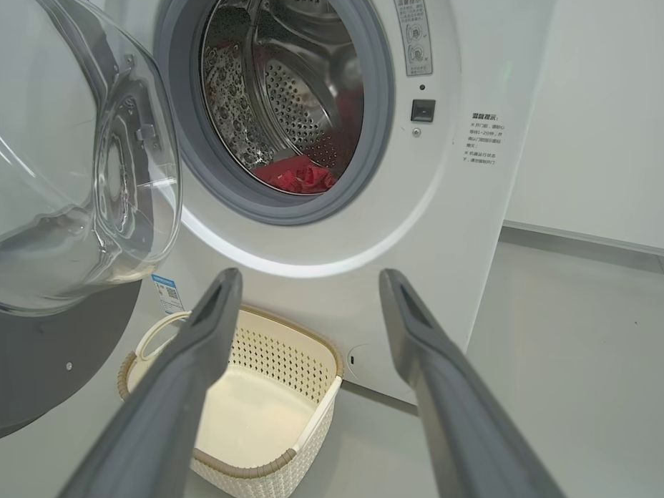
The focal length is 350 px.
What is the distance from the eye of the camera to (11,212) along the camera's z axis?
0.628 feet

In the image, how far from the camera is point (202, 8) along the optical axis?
41.7 cm

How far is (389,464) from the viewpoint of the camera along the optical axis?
476 millimetres

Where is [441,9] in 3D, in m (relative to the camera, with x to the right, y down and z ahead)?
(0.088, -0.195, 0.306)

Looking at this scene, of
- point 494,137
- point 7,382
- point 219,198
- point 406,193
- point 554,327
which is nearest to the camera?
point 7,382

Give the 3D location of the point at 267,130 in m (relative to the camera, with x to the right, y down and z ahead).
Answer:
(-0.149, -0.269, 0.804)

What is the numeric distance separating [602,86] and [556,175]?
0.188m

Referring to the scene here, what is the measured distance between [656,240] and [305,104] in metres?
0.839

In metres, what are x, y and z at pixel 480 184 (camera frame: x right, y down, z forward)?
(0.138, -0.061, 0.350)

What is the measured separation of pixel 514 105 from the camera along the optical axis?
0.313 meters

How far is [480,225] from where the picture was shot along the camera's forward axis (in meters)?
0.368

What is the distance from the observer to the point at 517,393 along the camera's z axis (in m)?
0.585

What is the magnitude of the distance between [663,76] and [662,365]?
533mm

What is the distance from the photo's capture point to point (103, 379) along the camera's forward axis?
57.3 centimetres

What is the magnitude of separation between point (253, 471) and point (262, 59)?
76.0 centimetres

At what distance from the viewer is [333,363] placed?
47.1cm

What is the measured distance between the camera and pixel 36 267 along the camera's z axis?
0.213 meters

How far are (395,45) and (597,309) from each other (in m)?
0.733

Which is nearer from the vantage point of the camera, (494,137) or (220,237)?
(494,137)

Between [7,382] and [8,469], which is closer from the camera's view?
[7,382]

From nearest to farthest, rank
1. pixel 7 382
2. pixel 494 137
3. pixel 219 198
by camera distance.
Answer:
pixel 7 382, pixel 494 137, pixel 219 198

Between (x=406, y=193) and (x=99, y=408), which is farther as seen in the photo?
(x=99, y=408)

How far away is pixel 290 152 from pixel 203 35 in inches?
13.89
